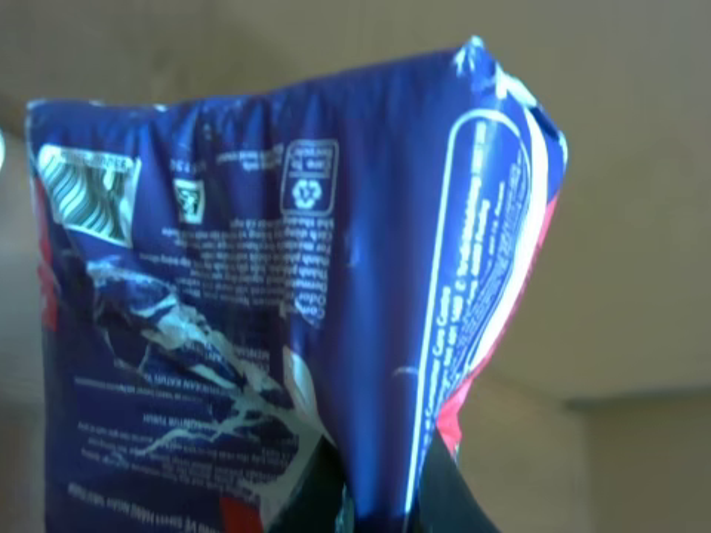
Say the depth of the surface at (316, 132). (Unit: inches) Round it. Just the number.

3

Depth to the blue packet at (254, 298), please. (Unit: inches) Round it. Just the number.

4

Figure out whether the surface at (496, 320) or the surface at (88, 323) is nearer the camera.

surface at (496, 320)

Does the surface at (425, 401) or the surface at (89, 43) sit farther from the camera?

surface at (89, 43)

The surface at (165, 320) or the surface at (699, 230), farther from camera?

surface at (699, 230)

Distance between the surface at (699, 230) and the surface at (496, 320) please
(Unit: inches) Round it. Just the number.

13

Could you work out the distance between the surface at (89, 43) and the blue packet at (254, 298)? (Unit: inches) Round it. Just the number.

10

